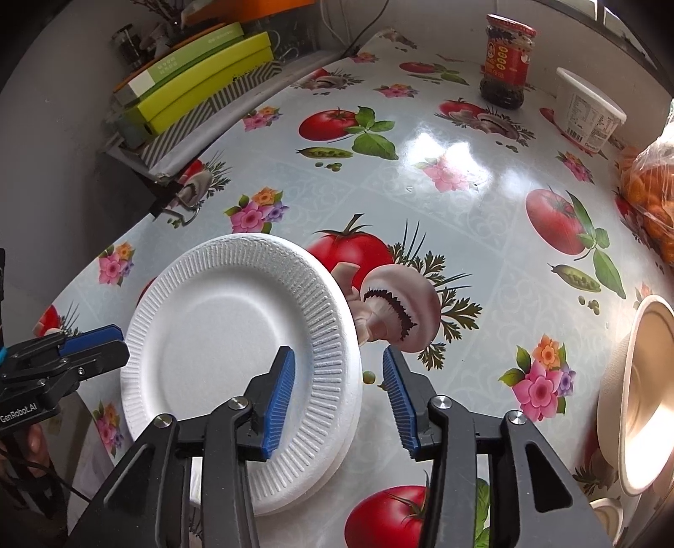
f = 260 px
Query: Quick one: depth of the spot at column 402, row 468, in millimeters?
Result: 113
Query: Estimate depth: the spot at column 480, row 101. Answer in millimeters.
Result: 240
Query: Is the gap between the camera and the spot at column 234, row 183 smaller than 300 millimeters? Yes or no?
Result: yes
